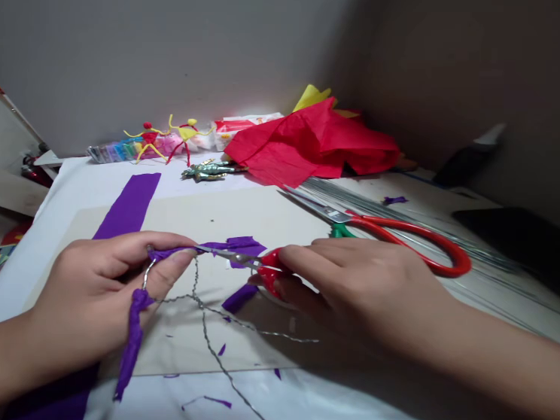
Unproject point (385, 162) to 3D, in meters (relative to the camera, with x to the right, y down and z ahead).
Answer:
(0.146, -0.098, 0.425)

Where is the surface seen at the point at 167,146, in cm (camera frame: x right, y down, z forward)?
(-24.9, -19.7, 48.4)

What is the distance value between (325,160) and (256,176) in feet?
0.42

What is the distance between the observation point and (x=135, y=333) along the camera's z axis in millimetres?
101

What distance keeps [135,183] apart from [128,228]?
15.5 centimetres

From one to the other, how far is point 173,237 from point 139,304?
53 mm

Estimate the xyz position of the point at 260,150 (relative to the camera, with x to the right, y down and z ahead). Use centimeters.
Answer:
(-3.5, -15.3, 45.7)

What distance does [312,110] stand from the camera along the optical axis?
17.83 inches

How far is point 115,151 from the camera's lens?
449 millimetres

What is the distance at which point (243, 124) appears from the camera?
501mm

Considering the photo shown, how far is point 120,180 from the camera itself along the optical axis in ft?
1.33

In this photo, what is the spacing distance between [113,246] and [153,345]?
176mm

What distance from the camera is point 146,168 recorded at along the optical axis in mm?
454

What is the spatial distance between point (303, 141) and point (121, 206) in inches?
14.37

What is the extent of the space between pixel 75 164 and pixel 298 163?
1.768 ft

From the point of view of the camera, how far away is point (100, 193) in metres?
0.37

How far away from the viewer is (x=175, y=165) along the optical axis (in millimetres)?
474

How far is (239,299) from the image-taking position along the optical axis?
261 mm

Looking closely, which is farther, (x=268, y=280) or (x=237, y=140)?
(x=237, y=140)
